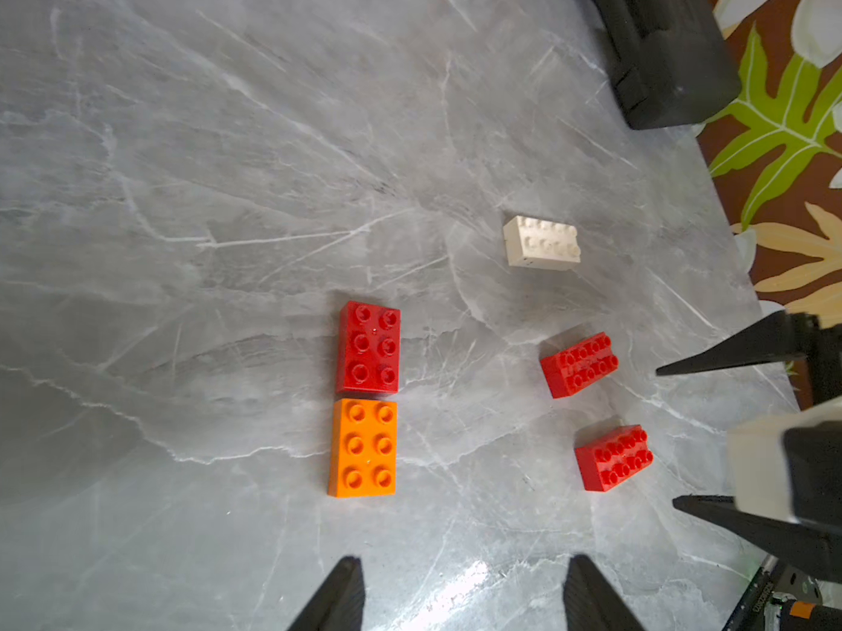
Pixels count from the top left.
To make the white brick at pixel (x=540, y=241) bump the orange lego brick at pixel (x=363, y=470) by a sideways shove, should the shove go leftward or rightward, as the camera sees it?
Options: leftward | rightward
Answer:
leftward
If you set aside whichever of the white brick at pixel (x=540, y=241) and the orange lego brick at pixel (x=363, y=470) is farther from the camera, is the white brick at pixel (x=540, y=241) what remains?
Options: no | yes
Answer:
no
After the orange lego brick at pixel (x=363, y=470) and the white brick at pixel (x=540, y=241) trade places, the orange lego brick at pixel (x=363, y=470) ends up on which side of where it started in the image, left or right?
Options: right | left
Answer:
right
